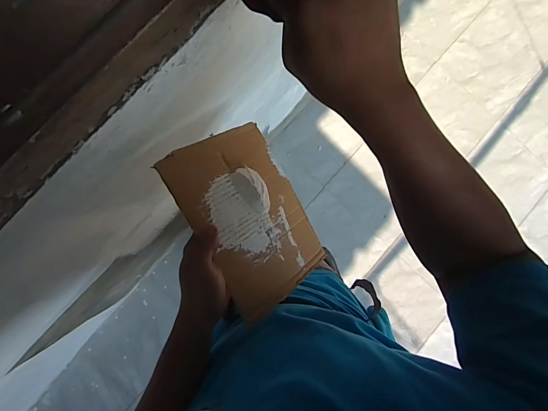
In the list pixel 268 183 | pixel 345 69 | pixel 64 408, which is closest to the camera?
pixel 345 69

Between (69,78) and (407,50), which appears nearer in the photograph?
(69,78)

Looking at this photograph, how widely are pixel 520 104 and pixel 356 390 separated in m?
1.71

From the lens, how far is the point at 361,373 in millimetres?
291

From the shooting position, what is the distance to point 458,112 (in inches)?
57.72

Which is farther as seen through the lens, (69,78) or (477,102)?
(477,102)

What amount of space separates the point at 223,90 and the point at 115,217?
250 millimetres

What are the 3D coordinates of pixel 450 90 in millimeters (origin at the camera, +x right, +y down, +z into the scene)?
(767, -500, 1464)

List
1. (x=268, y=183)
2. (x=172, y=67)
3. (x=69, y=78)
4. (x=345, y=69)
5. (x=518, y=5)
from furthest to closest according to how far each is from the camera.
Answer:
(x=518, y=5)
(x=268, y=183)
(x=172, y=67)
(x=69, y=78)
(x=345, y=69)

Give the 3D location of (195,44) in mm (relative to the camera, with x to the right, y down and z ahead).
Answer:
(-73, -152, 317)

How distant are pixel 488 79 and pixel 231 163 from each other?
1552mm

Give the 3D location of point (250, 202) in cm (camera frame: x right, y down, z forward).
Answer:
(-3.3, -0.5, 46.5)

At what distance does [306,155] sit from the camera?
1444 millimetres

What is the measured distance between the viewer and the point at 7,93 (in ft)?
0.77

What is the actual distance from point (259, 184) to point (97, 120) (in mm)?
226

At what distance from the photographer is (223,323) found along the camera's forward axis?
48.2cm

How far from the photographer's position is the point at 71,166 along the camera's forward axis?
0.975ft

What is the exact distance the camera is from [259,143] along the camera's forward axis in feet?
1.70

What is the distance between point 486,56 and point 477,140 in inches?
15.55

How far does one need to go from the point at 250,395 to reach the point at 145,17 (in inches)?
13.72

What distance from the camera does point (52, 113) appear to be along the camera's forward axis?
282mm

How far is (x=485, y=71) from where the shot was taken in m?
1.53

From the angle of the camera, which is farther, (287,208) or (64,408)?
(64,408)
